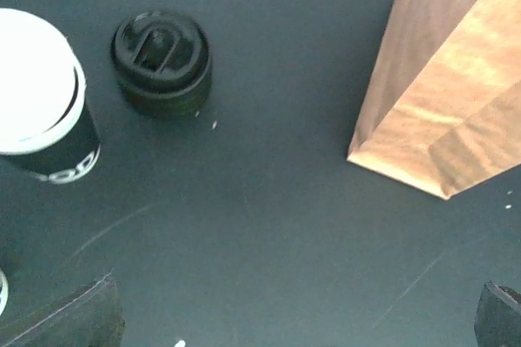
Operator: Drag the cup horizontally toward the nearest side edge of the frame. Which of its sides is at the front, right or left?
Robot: Left
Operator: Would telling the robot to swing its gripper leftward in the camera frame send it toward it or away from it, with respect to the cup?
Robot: Toward it
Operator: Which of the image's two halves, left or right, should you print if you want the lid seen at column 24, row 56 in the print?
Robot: Left
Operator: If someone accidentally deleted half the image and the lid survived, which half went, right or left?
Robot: Right
